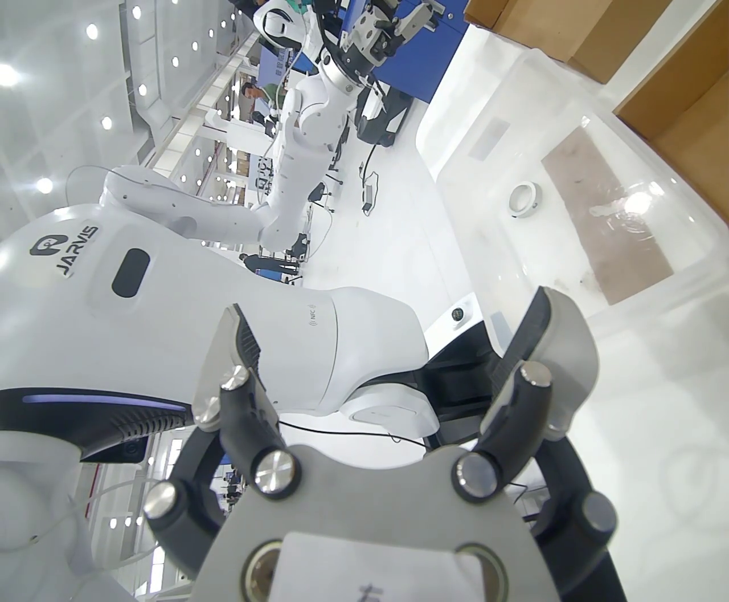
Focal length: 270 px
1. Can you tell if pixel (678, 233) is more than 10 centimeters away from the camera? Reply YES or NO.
YES
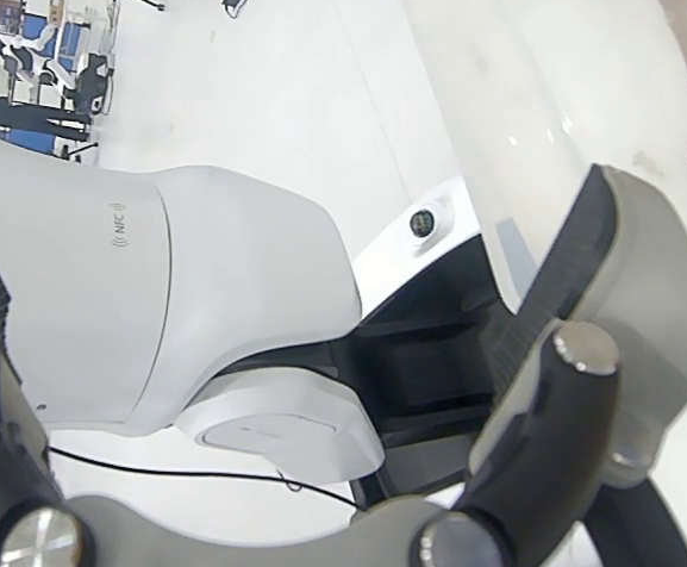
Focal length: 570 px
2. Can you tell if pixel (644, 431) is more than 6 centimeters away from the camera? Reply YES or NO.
YES
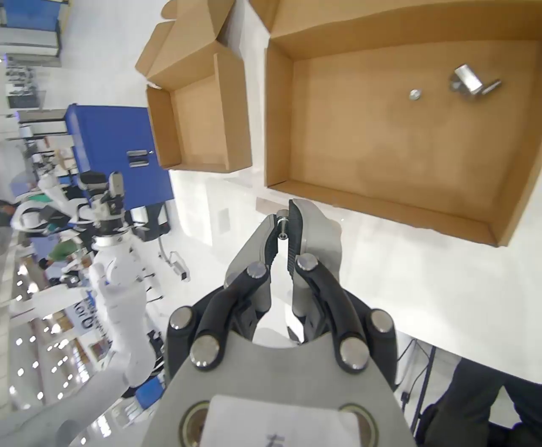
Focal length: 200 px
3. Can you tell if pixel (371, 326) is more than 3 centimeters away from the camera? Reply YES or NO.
YES
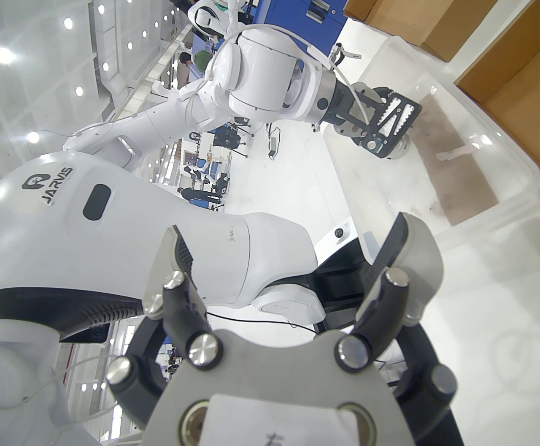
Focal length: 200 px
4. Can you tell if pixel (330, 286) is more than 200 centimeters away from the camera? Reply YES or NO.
NO
